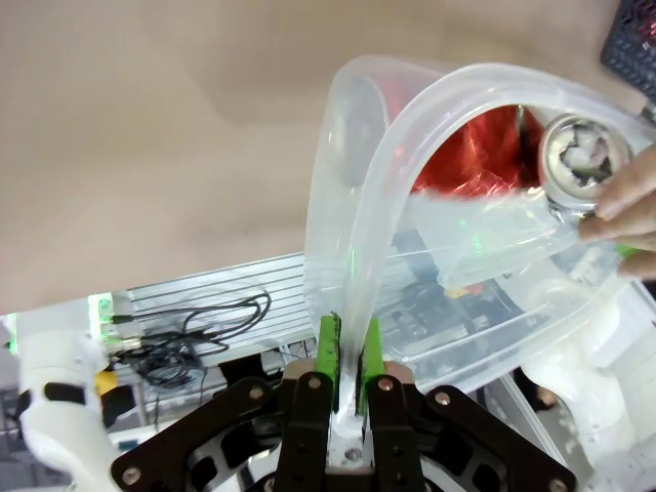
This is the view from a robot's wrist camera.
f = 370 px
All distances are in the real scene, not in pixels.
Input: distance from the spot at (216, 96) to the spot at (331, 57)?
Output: 8.9 centimeters
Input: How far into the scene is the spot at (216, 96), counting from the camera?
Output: 23.7 centimeters
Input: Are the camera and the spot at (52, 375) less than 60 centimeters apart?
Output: yep
